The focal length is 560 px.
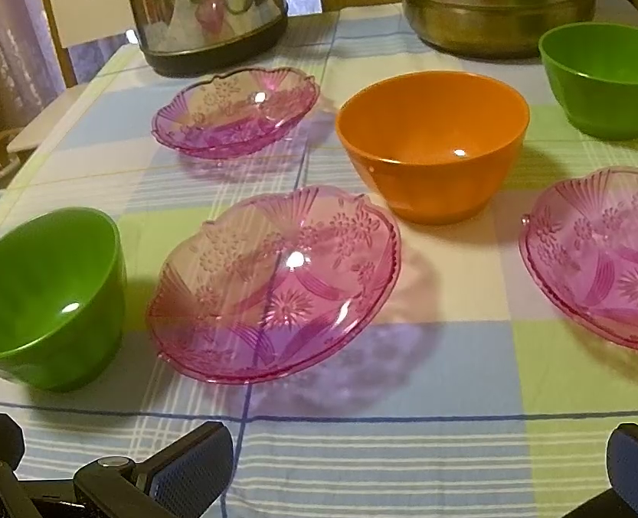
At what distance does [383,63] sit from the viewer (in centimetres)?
67.6

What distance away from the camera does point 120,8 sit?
1.618 m

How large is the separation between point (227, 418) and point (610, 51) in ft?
1.653

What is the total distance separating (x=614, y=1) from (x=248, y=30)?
55.3cm

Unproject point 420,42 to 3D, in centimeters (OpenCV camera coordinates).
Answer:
(12.5, -28.6, 70.6)

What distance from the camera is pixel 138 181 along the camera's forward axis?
58.1 centimetres

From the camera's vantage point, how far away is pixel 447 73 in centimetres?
46.6

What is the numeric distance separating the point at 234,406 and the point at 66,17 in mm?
1769

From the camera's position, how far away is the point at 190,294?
16.40 inches

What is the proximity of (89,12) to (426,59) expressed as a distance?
1.426 metres

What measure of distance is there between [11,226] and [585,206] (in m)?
0.573

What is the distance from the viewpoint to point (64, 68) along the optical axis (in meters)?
1.778

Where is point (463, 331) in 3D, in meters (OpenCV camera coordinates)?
(0.092, 0.047, 0.358)

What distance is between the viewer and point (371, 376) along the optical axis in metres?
0.347

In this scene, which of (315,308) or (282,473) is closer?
(282,473)

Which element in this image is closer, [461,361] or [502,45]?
[461,361]

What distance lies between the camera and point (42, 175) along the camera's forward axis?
640mm

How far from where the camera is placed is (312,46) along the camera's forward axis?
75.7 cm

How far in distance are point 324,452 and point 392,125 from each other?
0.929ft

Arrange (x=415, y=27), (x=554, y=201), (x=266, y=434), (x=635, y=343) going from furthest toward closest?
(x=415, y=27) → (x=554, y=201) → (x=266, y=434) → (x=635, y=343)

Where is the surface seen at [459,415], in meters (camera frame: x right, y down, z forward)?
(0.080, 0.090, 0.314)

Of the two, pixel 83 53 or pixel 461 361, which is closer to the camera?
pixel 461 361

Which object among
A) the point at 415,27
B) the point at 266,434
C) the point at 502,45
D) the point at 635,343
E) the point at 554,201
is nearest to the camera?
the point at 635,343
